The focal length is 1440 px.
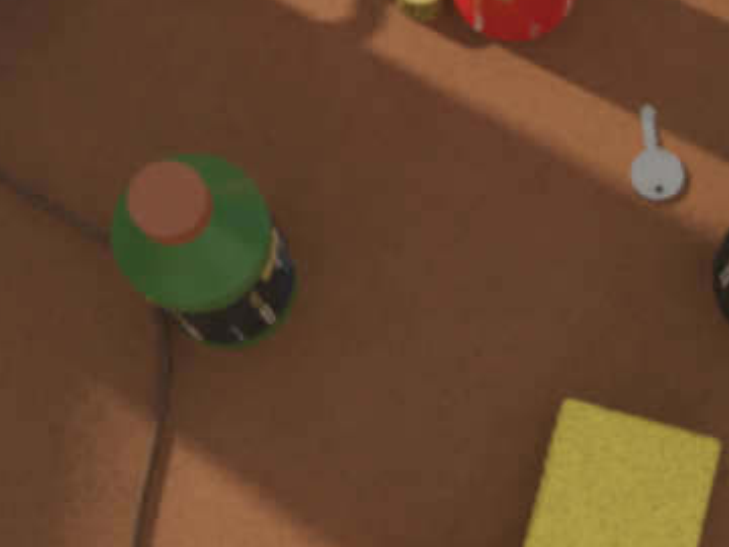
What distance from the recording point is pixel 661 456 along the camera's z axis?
620 millimetres

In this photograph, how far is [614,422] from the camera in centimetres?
62.5

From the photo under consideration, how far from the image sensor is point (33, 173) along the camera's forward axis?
711 mm

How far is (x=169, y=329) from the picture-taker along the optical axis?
2.257 feet

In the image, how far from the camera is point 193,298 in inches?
23.00

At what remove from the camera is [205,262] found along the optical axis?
1.880ft

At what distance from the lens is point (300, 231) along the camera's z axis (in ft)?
2.28

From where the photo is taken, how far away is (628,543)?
61.2 cm
